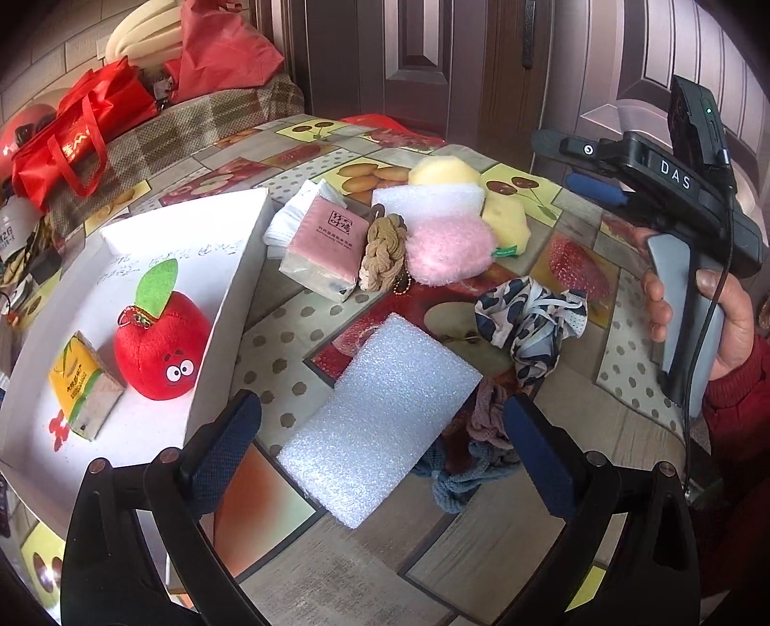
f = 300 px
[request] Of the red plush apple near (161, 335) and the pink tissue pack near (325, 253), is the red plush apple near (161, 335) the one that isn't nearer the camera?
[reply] no
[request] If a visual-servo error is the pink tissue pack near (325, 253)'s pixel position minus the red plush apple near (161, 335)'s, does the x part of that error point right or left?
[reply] right
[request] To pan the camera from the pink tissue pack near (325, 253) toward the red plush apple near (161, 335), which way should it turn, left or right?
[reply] left
